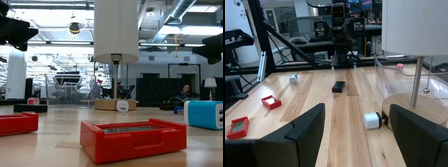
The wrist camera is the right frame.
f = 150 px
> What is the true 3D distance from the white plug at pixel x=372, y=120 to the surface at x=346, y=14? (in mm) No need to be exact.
411
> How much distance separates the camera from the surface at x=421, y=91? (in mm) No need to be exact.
456
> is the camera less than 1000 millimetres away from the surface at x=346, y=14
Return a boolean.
true
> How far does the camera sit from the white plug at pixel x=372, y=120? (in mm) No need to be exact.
329
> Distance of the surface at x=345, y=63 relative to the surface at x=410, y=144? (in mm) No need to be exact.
677
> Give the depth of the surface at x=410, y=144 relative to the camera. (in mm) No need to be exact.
77
